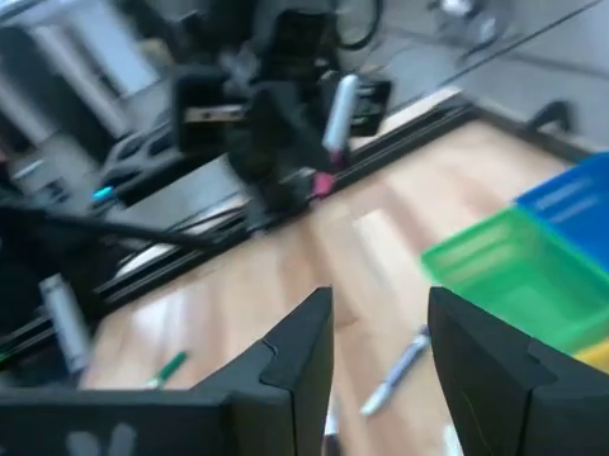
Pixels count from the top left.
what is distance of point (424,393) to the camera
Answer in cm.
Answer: The depth is 35.2 cm.
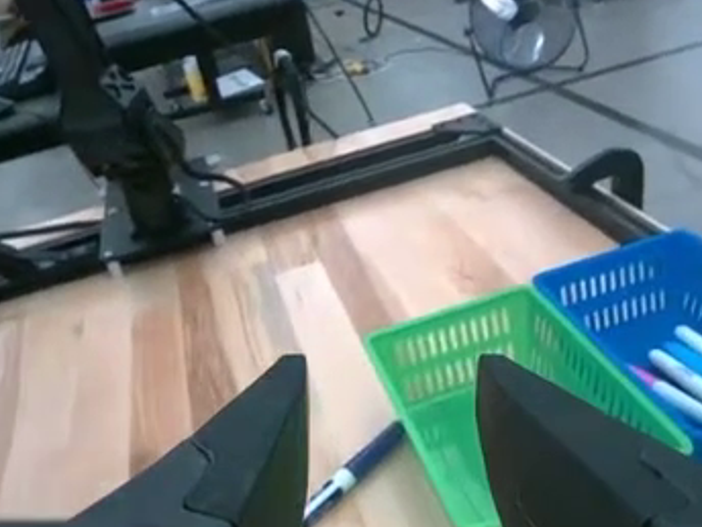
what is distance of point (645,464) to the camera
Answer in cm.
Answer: The depth is 6.8 cm.
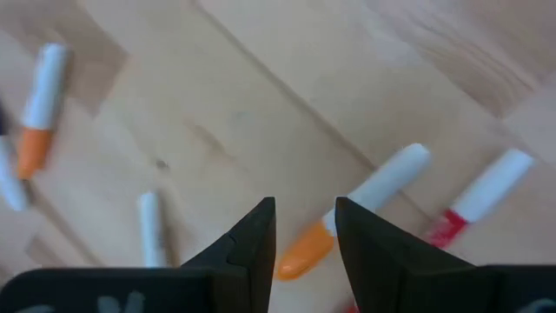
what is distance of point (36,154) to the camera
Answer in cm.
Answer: The depth is 17.1 cm.
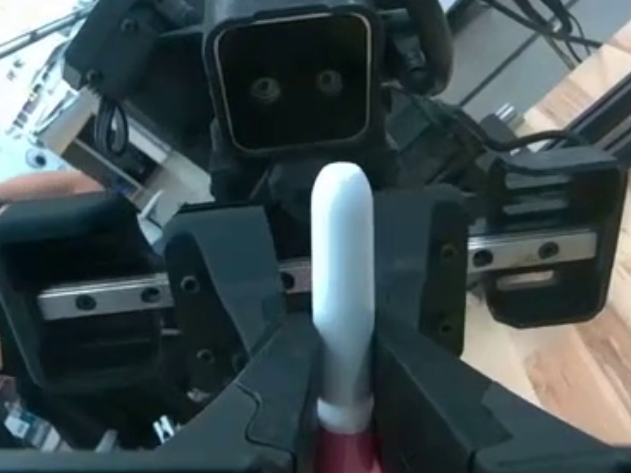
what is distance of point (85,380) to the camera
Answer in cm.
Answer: The depth is 17.4 cm.
